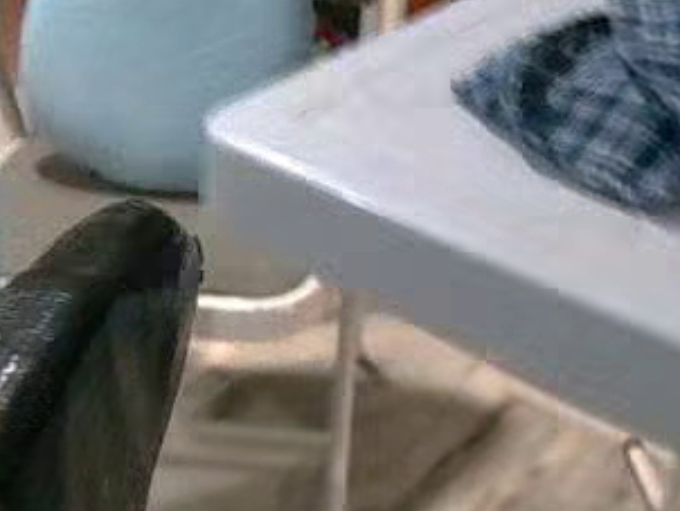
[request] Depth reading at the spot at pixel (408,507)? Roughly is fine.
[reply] The distance from the camera to the spot at pixel (408,507) comes out to 112 centimetres.
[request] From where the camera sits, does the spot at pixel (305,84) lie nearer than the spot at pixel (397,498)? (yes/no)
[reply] Yes
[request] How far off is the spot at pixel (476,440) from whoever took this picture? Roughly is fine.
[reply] The range from the camera to the spot at pixel (476,440) is 121 centimetres.
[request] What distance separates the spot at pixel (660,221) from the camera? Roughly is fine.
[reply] The depth at the spot at pixel (660,221) is 32 centimetres.
